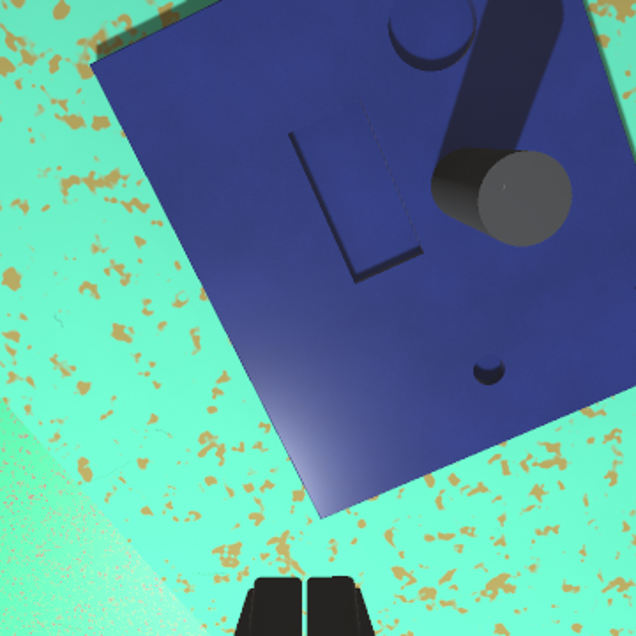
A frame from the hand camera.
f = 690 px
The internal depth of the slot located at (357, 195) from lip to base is 0.004 meters.
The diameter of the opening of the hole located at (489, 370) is 0.012 meters.
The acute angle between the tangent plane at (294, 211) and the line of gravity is 90 degrees.
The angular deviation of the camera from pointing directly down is 15 degrees.
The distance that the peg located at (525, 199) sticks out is 0.064 meters.
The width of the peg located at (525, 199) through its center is 0.025 meters.
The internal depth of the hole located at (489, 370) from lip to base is 0.006 meters.
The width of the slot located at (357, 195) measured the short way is 0.027 meters.
